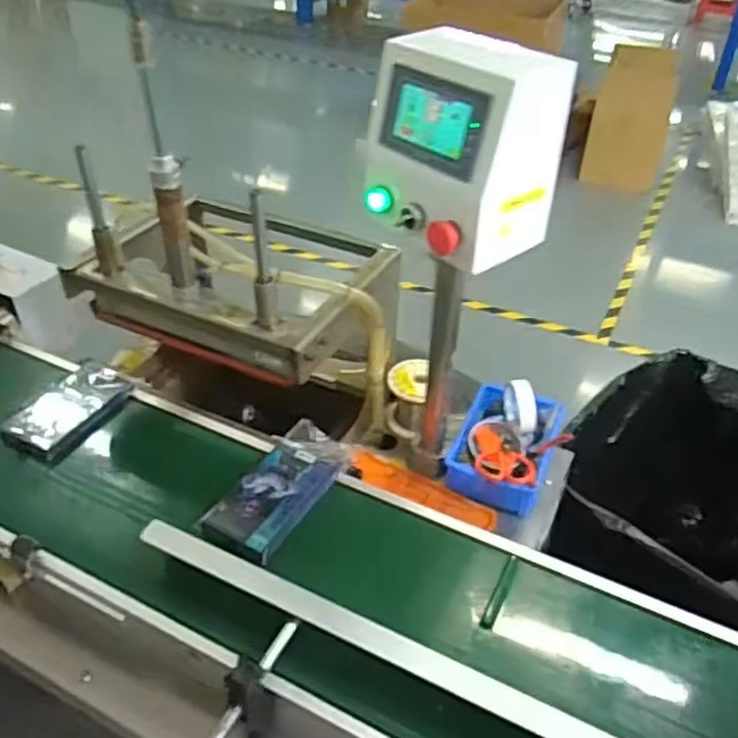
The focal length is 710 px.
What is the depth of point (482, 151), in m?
0.703
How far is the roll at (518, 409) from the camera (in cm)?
107.7
